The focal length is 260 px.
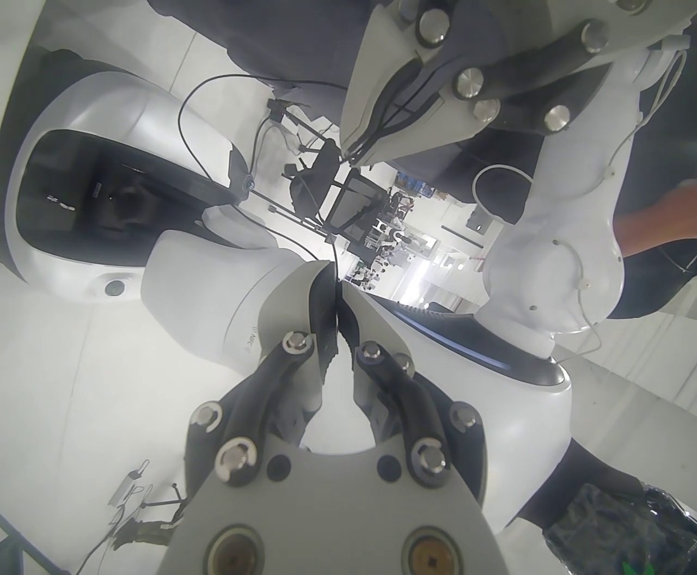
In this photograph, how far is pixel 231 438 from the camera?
63mm

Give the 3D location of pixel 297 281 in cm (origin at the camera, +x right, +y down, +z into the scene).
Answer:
(-1.8, -0.3, 11.3)

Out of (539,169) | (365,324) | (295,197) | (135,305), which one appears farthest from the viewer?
(295,197)

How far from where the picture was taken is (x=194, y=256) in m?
0.383

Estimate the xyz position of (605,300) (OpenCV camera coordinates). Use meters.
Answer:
(0.267, 0.013, 0.245)

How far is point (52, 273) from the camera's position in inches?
22.56

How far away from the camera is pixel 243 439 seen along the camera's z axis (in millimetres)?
61

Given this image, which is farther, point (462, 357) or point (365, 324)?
point (462, 357)

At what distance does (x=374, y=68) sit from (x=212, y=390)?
295.5cm

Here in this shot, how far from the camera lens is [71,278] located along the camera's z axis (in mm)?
609

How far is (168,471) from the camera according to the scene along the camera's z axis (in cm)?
247.9

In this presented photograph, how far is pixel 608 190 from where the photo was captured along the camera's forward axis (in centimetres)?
24.3

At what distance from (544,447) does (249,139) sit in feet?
5.331

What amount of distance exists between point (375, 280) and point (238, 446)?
4.247m

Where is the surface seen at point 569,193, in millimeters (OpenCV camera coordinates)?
(245, -100, 263)

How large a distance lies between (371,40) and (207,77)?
3.858 ft

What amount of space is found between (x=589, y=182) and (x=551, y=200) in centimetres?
3.7

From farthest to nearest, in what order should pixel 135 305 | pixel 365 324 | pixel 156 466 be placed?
1. pixel 156 466
2. pixel 135 305
3. pixel 365 324

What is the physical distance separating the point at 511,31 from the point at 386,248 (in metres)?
4.171

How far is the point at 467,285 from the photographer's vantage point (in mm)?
4210

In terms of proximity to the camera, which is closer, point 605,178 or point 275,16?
point 605,178

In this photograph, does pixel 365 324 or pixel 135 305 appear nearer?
pixel 365 324

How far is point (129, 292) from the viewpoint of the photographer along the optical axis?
0.774 meters
